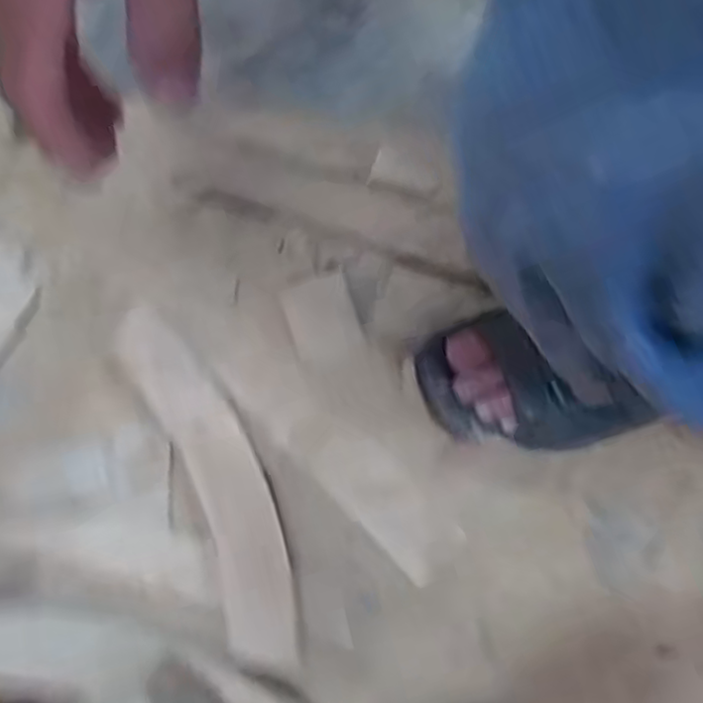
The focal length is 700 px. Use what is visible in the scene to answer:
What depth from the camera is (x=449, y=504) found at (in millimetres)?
523

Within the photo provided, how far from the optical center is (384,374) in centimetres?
53.3

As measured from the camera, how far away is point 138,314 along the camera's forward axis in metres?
0.529

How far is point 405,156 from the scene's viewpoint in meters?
0.569

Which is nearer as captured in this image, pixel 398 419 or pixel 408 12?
pixel 398 419

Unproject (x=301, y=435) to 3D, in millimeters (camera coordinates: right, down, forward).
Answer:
(-37, 61, 515)

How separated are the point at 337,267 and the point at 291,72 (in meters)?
0.185

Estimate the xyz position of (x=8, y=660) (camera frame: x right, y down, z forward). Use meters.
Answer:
(-0.217, 0.195, 0.446)

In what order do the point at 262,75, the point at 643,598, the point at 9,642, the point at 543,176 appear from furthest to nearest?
the point at 262,75 → the point at 643,598 → the point at 9,642 → the point at 543,176

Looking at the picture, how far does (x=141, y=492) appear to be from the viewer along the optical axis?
1.627 ft

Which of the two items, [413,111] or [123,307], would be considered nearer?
[123,307]

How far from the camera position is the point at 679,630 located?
0.516 meters

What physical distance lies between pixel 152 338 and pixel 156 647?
0.214 m

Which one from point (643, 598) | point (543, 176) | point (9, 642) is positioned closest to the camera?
point (543, 176)

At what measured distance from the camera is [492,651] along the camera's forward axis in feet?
1.684

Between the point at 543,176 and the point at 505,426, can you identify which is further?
the point at 505,426

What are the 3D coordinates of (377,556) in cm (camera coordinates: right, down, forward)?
(1.8, 14.6, 51.2)

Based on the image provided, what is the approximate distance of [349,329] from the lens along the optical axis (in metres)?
0.537

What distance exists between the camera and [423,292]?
0.543m

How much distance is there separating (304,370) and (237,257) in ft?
0.338

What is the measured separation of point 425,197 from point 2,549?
40.0 centimetres

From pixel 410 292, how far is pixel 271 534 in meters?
0.207

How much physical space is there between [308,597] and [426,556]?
0.089 m
